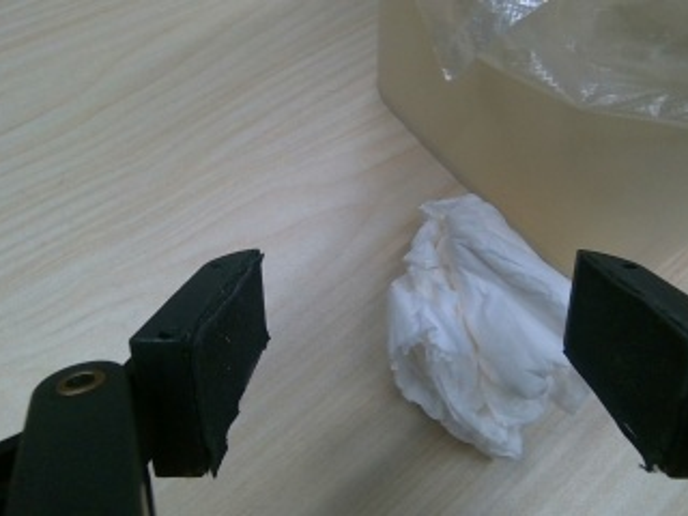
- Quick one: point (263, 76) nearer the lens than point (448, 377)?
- no
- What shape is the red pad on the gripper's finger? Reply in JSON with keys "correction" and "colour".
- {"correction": "The pads on the gripper's fingers aren't red.", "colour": "black"}
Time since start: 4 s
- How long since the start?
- It has been 4 seconds since the start.
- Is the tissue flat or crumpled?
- The tissue is crumpled.
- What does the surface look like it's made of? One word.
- Wood
